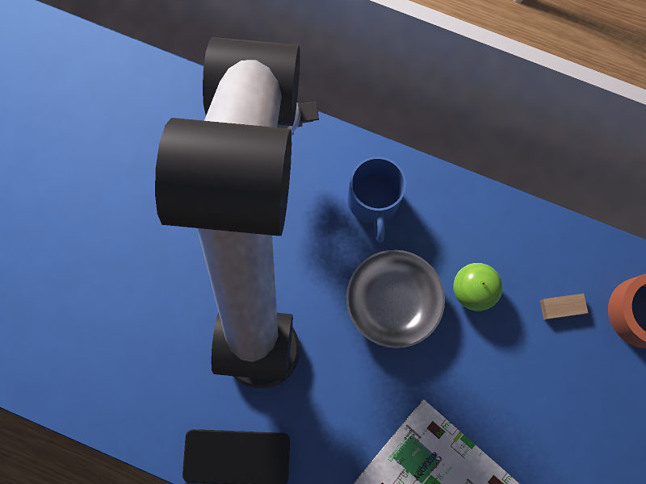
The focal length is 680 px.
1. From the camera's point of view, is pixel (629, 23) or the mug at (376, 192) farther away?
Pixel (629, 23) is further.
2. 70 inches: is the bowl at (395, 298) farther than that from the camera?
no
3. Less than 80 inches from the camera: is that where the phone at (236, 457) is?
yes
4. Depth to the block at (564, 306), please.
Somewhere near 37.7 inches.
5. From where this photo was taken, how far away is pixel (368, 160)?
36.9 inches or so.
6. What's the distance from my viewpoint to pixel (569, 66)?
The depth is 35.2 inches.
